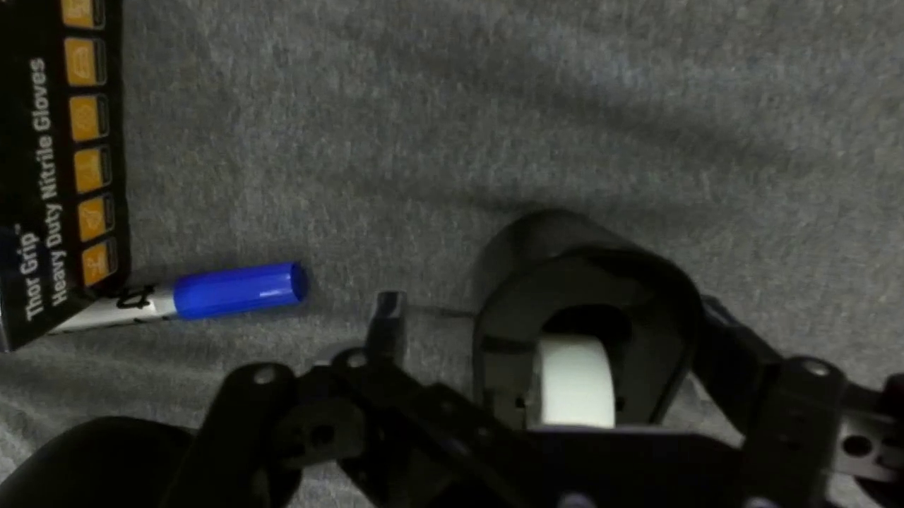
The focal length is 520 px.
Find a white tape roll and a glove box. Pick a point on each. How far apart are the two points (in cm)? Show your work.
White tape roll: pixel (575, 384), depth ~ 14.8 cm
Glove box: pixel (64, 162), depth ~ 16.7 cm
Gap across the image ~ 17.3 cm
Depth gap = 16.7 - 14.8 = 1.9 cm
Straight-line distance = sqrt(gap across the image**2 + depth gap**2) = sqrt(17.3**2 + 1.9**2) = 17.4 cm
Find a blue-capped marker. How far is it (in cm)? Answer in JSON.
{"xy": [236, 291], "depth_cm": 20.1}
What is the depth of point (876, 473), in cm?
11.2
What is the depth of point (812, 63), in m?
0.183
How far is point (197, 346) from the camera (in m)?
0.225
